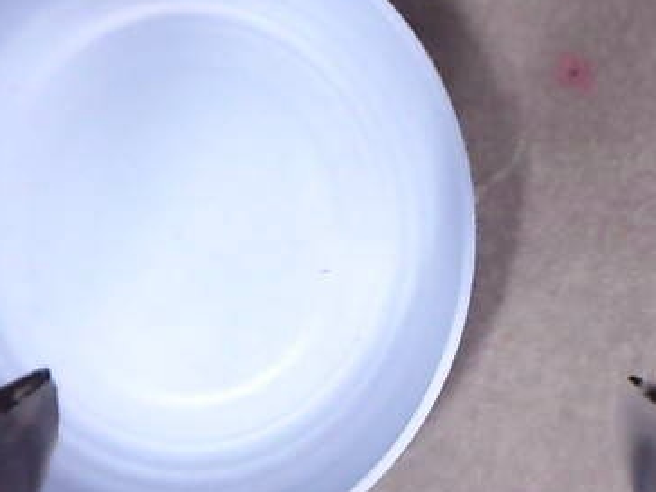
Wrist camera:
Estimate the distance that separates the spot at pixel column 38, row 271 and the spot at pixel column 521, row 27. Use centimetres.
I get 18.3 cm.
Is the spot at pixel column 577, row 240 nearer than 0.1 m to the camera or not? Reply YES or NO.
NO
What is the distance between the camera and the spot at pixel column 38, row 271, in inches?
Around 11.4 in.
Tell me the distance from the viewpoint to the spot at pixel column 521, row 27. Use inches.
It's about 9.7 in away.
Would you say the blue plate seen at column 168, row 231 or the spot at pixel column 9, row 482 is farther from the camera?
The blue plate seen at column 168, row 231 is the more distant one.
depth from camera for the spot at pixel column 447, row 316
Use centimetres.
I'd estimate 23.9 cm.
